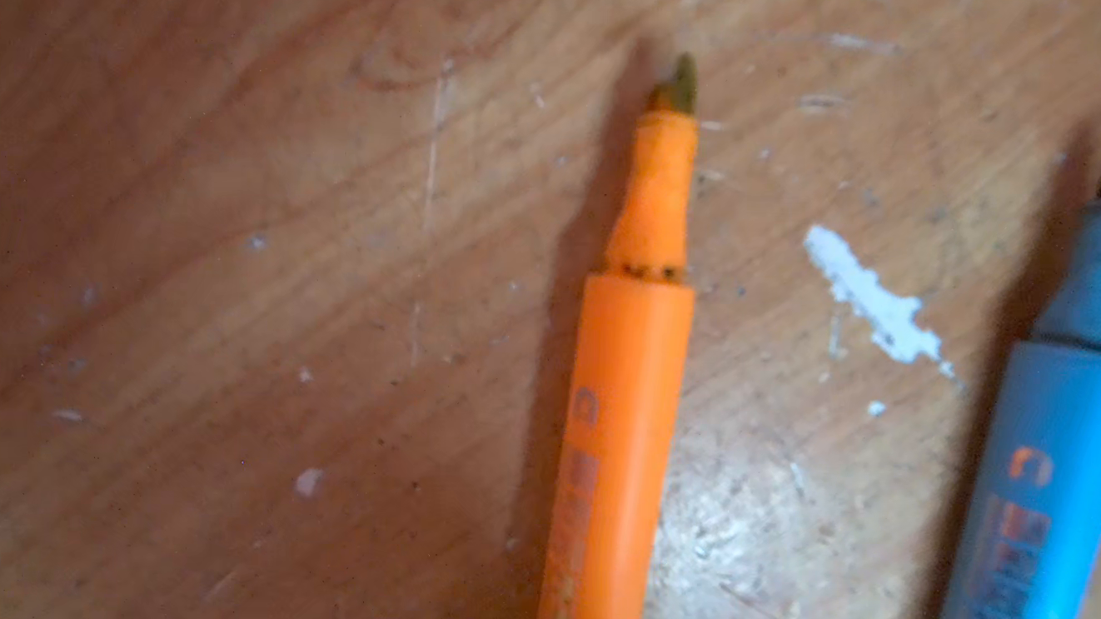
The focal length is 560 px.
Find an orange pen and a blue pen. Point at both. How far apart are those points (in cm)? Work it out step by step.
Orange pen: pixel (637, 305), depth ~ 7.3 cm
Blue pen: pixel (1076, 377), depth ~ 7.9 cm
Offset across the image ~ 6.4 cm
Depth offset = 7.9 - 7.3 = 0.6 cm
Distance = sqrt(offset across the image**2 + depth offset**2) = sqrt(6.4**2 + 0.6**2) = 6.4 cm
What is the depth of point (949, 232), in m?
0.09
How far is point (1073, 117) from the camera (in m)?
0.08
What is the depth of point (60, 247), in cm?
8.0
